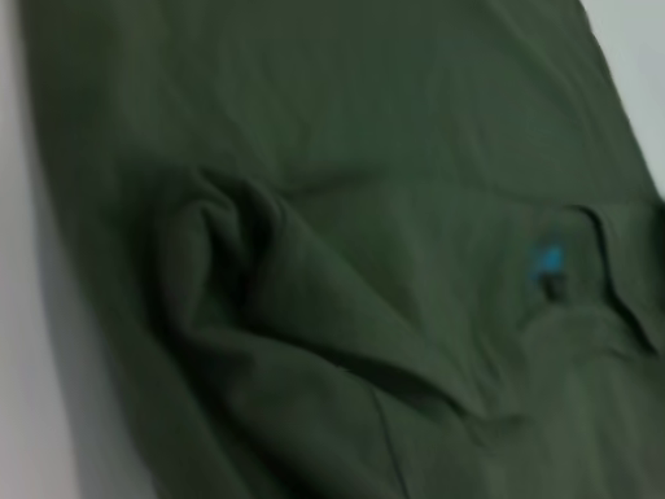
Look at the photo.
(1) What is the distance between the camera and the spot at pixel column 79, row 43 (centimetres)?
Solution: 27.3 cm
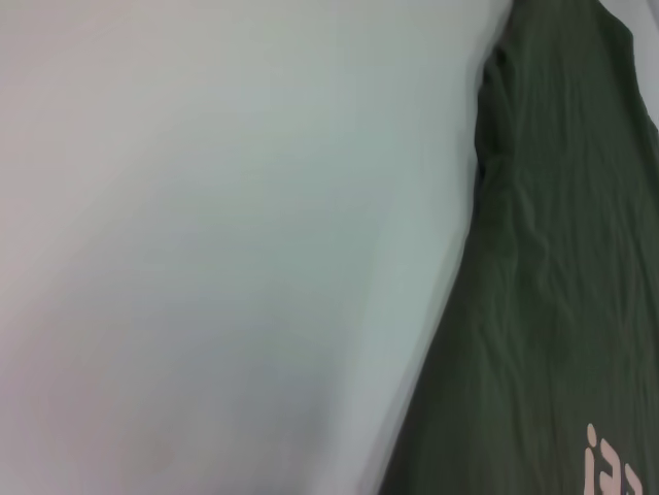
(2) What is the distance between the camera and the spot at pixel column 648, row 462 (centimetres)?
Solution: 44.0 cm
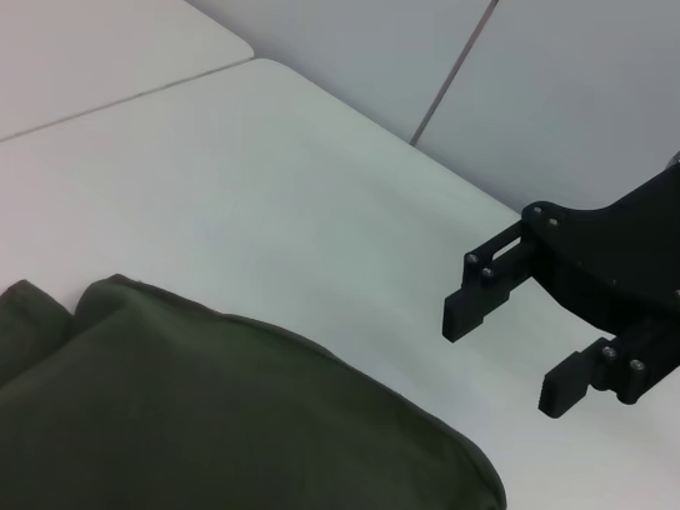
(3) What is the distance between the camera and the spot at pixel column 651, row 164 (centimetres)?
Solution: 69.3 cm
